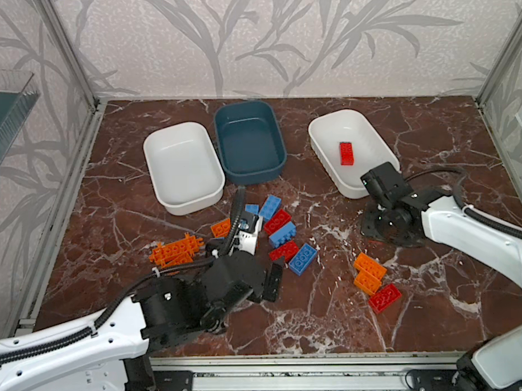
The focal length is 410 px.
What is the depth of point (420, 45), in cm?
113.8
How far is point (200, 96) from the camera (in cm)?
125.8
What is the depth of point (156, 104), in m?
1.222
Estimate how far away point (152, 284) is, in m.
0.565
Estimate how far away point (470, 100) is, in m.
1.242
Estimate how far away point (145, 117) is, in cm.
119.3
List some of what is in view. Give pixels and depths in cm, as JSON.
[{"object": "red brick", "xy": [379, 300], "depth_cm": 84.5}, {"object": "blue brick on side", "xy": [280, 236], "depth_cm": 92.5}, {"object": "red brick", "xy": [281, 217], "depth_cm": 96.4}, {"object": "teal plastic bin", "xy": [252, 142], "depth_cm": 109.9}]
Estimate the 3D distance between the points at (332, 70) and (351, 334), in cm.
69.7
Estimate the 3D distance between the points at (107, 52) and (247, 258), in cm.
80.8
